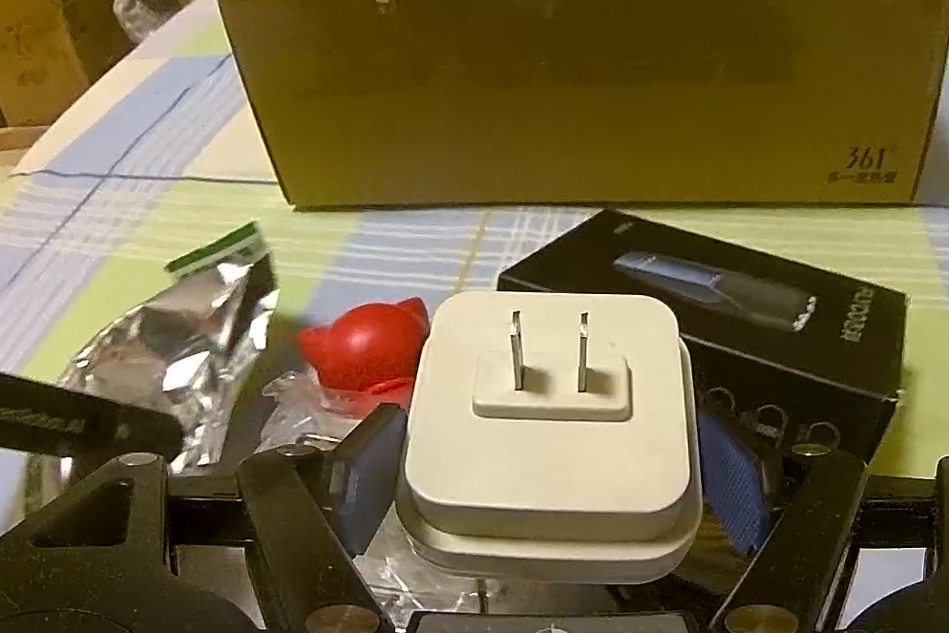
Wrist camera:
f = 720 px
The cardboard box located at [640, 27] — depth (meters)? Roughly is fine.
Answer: 0.29 m
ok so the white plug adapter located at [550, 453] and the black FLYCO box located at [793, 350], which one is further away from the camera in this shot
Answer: the black FLYCO box
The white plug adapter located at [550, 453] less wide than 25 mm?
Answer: no
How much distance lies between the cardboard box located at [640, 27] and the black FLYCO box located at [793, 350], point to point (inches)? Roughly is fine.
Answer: 6 in
